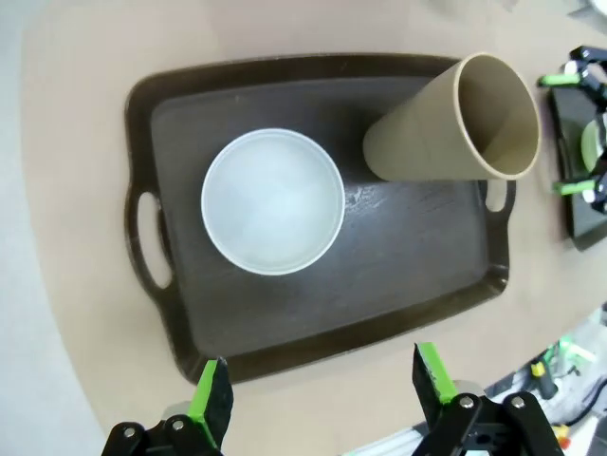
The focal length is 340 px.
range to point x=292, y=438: 37.2 cm
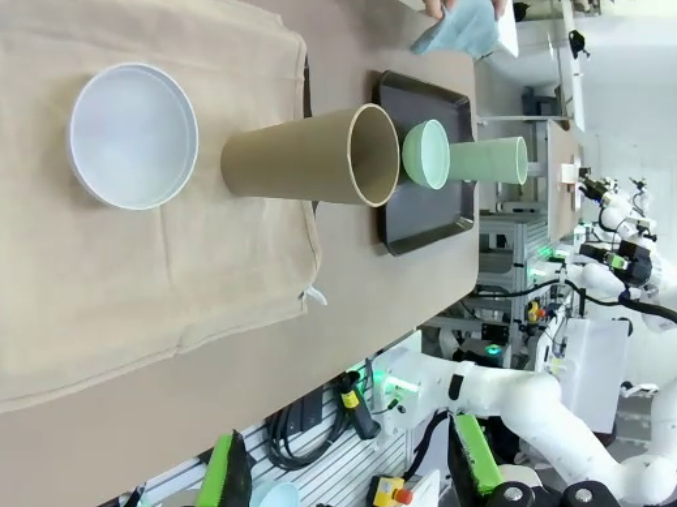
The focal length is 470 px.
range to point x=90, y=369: 36.4 cm
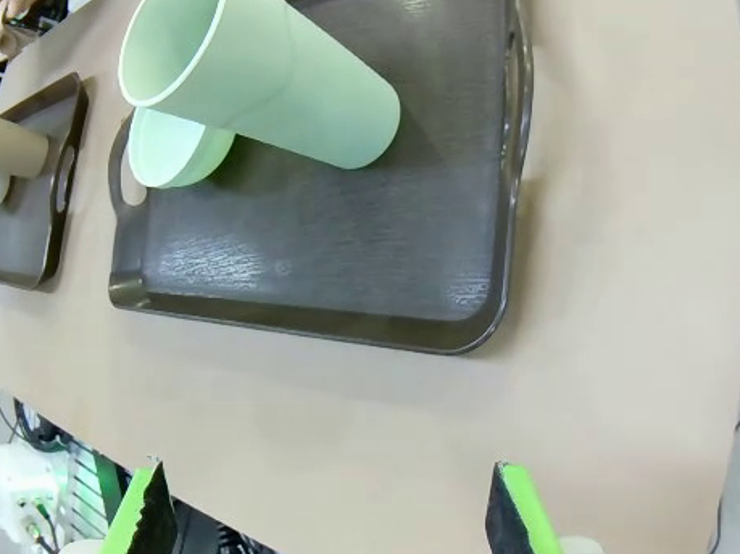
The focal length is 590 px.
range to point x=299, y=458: 38.7 cm
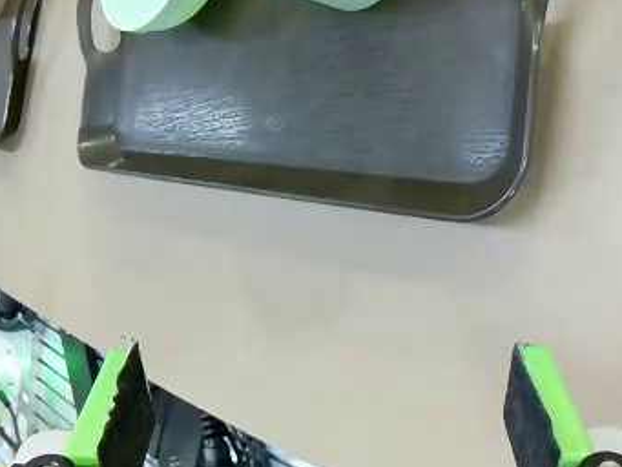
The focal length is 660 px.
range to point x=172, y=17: 42.0 cm
